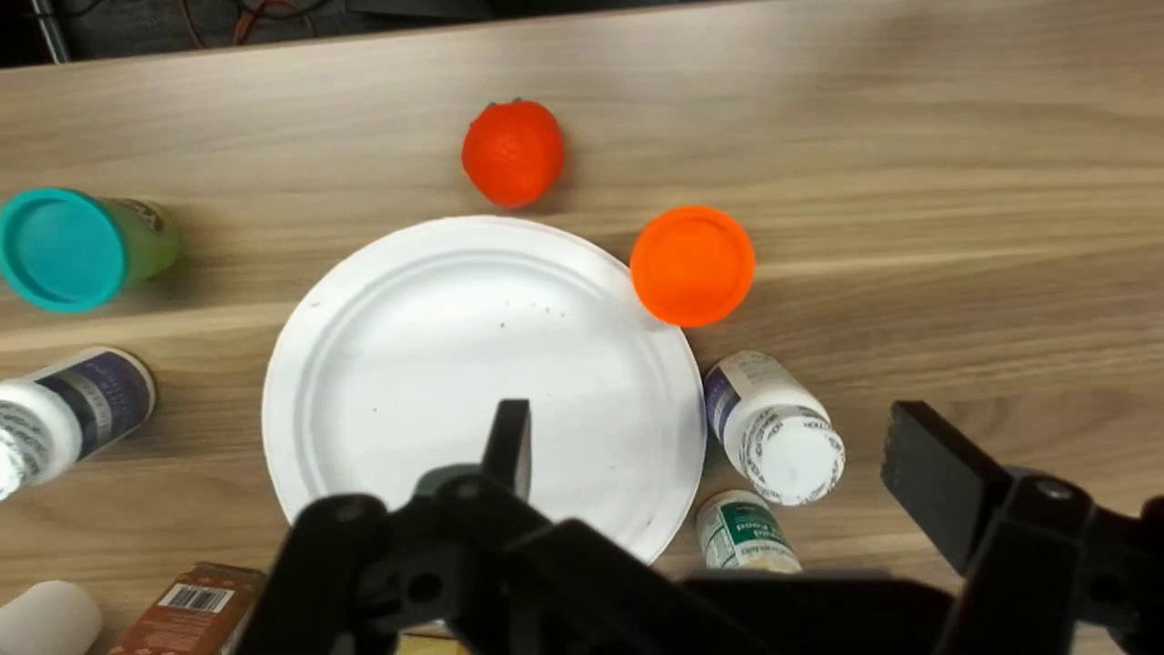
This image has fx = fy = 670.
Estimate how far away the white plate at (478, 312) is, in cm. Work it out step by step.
Actual span ≈ 20.9 cm
Edge pixels: (272, 354), (702, 404)
Span in pixels = √((702 − 272)² + (404 − 354)²) = 433 px
Distance from the camera = focal length × actual span / span in pixels = 670 × 20.9 / 433 = 32.3 cm
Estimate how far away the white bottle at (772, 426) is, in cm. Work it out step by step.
Actual span ≈ 4.4 cm
Edge pixels: (733, 464), (809, 393)
Span in pixels = √((809 − 733)² + (464 − 393)²) = 104 px
Distance from the camera = focal length × actual span / span in pixels = 670 × 4.4 / 104 = 28.3 cm
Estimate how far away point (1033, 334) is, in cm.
34.3
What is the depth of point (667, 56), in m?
0.308
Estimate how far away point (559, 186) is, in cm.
32.2
